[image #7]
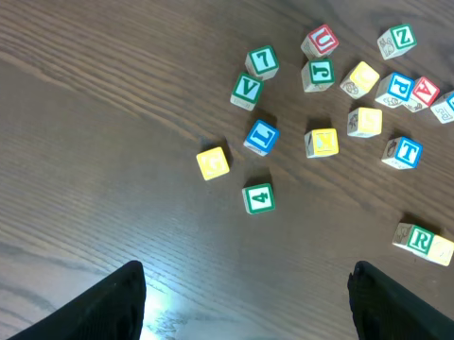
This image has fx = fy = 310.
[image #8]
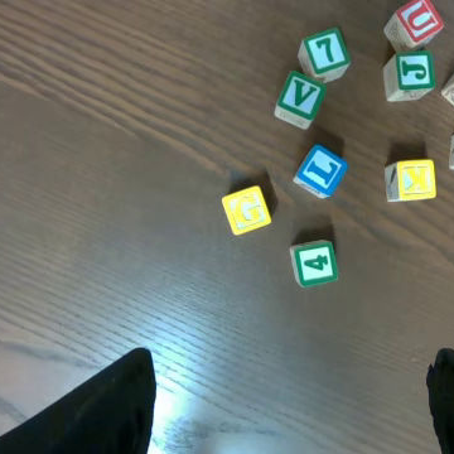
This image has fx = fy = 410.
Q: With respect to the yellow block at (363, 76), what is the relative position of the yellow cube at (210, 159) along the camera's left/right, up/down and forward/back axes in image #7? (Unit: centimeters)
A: left by 18.4, down by 10.2 and back by 2.9
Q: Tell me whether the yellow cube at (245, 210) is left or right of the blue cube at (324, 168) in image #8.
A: left
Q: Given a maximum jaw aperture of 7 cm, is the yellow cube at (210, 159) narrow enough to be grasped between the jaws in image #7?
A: yes
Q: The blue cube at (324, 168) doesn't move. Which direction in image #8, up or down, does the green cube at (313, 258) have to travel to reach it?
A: up
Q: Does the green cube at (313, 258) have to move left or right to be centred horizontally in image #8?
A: left
